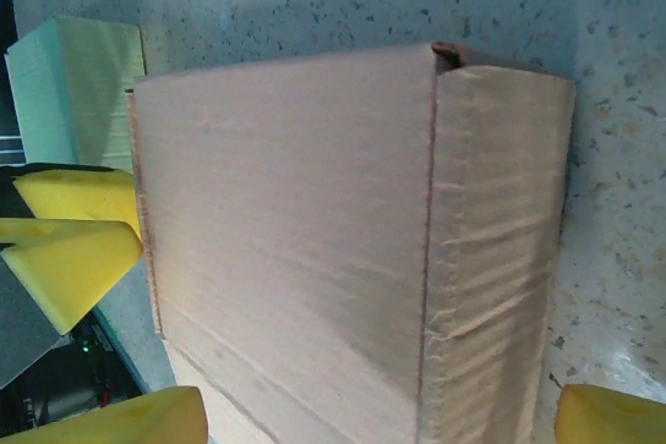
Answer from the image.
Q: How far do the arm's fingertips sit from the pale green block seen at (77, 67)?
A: ~9.6 inches
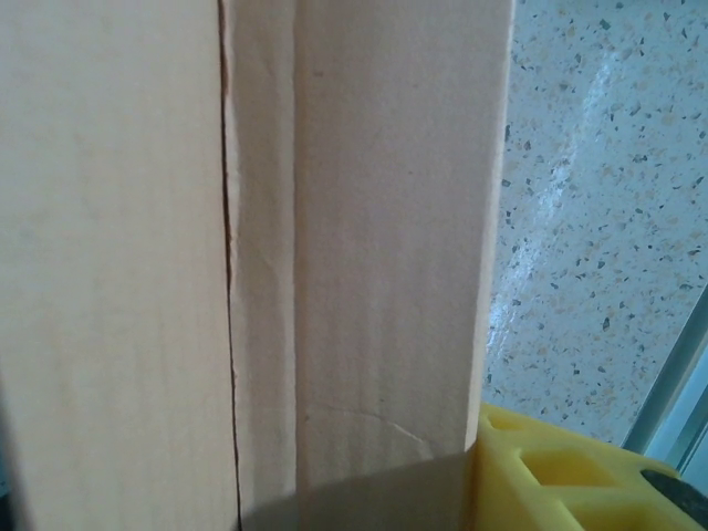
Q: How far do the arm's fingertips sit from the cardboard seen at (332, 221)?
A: ~2.0 inches
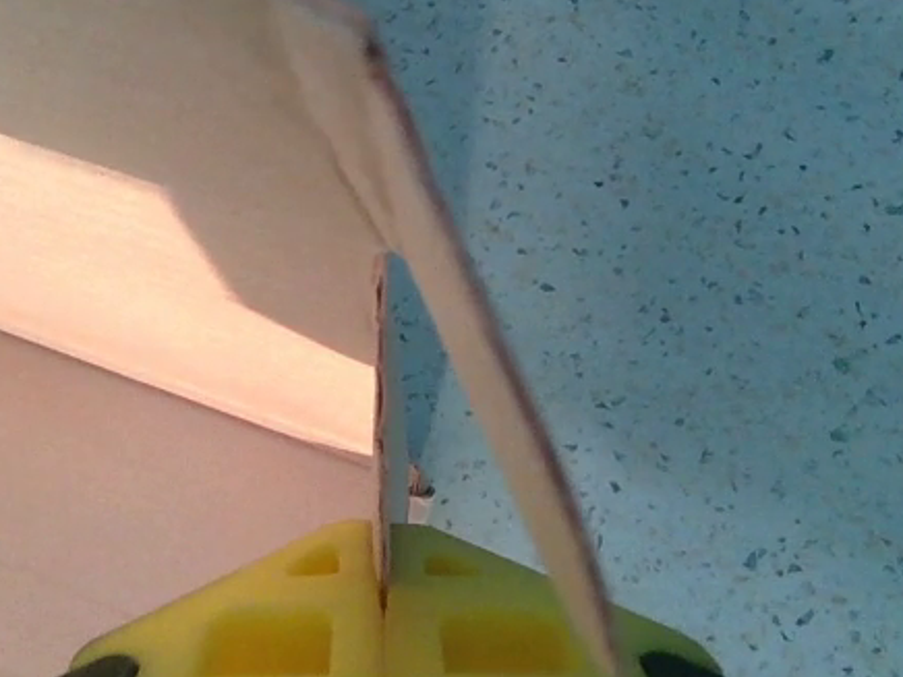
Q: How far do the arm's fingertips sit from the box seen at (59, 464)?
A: ~5.9 inches
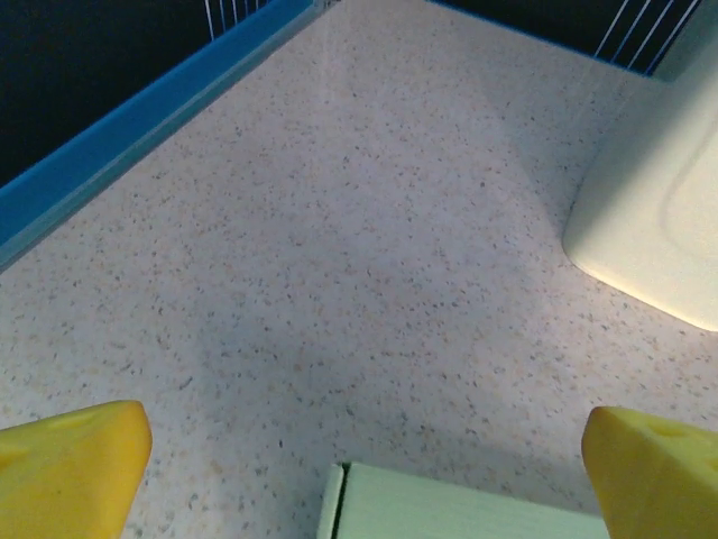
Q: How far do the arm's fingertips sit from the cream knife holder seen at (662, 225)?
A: ~8.9 inches
